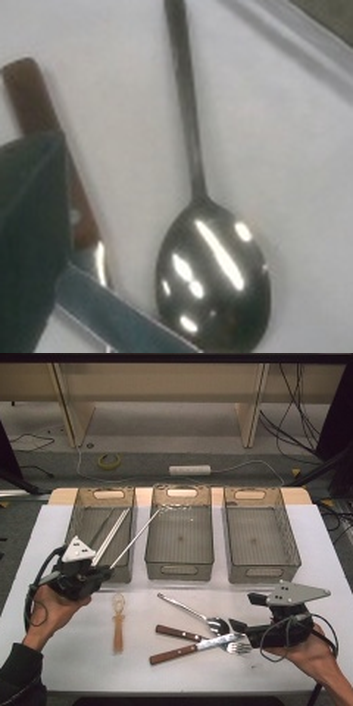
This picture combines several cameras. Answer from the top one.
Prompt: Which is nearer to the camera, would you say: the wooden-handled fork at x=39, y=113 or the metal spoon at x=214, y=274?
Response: The metal spoon.

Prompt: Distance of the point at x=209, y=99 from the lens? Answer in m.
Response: 0.251 meters.

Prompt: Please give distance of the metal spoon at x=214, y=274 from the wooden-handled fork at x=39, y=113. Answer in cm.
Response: 10.1 centimeters.

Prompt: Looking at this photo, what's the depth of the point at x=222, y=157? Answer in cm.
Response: 23.4 centimeters.

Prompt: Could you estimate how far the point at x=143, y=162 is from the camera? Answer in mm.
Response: 236 millimeters.

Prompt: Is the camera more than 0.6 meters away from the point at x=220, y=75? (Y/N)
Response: N.

